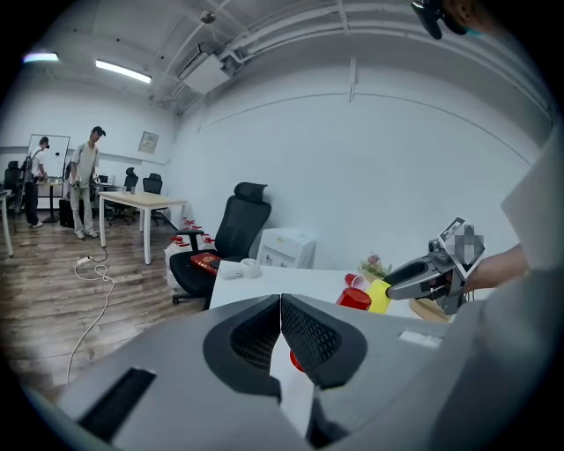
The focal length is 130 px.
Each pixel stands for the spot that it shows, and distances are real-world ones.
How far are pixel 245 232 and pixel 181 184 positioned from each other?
230.6 centimetres

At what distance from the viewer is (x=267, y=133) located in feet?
4.044

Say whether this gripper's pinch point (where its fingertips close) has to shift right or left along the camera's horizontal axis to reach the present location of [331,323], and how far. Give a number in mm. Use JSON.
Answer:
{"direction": "right", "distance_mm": 20}

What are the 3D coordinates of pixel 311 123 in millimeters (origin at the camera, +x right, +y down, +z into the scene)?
(276, -915, 996)

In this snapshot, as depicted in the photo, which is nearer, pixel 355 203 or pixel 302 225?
pixel 355 203

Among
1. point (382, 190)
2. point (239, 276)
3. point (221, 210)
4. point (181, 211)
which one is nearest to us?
point (239, 276)

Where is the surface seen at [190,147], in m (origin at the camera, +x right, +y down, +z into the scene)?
(-1.830, -1.611, 2.177)

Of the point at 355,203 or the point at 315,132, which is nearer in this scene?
the point at 355,203

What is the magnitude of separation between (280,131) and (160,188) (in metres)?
3.366

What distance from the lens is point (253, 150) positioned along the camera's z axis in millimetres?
1325

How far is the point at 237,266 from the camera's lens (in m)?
0.425

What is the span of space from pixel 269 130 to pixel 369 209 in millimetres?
1221

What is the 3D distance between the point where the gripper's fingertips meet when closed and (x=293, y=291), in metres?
0.353

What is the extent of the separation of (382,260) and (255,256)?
1095 millimetres

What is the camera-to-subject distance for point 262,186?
1.072m

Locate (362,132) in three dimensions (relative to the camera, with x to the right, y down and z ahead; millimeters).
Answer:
(629, -720, 799)

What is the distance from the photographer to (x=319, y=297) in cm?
40.9

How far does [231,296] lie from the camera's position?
0.323 metres

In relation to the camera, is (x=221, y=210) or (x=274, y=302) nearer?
(x=274, y=302)

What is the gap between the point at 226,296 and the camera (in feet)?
1.042

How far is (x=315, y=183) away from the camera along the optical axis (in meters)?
1.010

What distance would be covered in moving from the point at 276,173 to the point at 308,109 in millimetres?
710

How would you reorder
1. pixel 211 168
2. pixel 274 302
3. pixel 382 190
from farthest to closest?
pixel 211 168
pixel 382 190
pixel 274 302

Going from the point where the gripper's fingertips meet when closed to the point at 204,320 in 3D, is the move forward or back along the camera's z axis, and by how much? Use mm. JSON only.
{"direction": "back", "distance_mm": 49}

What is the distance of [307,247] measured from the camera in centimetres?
83.2

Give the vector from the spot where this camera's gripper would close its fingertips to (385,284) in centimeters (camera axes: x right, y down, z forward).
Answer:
(20.2, 6.2, 10.3)

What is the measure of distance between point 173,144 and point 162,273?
378.0 cm
